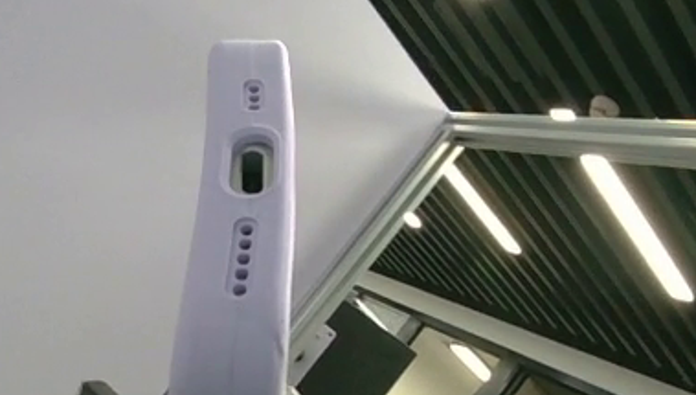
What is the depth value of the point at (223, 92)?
Roughly 4.4 inches.
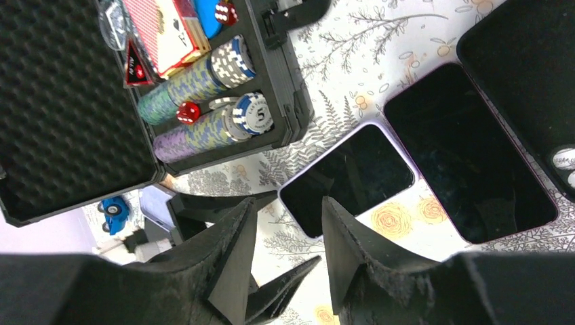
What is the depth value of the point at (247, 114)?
Roughly 10.8 inches.
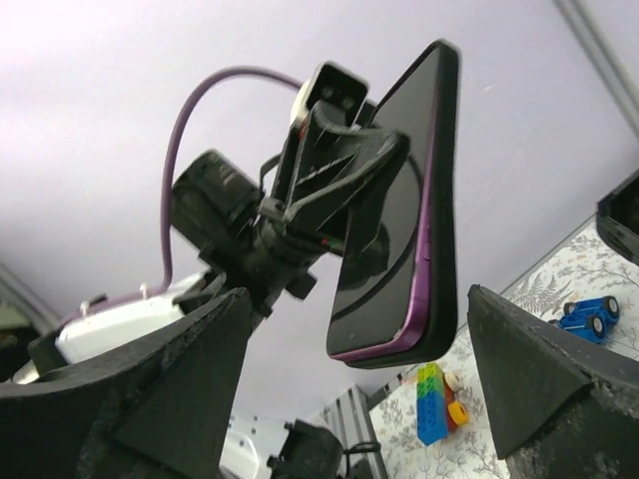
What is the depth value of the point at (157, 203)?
Roughly 29.8 inches.
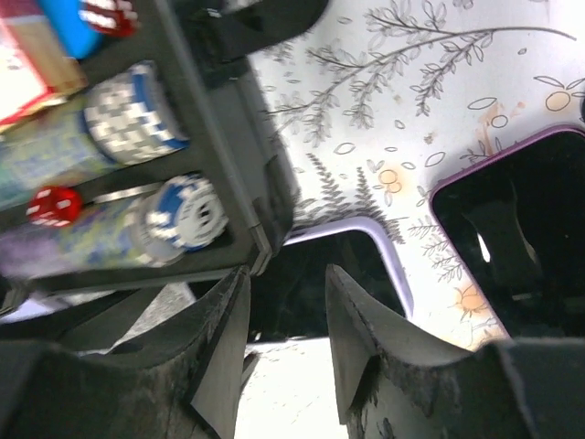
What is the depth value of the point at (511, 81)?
Roughly 6.6 inches.
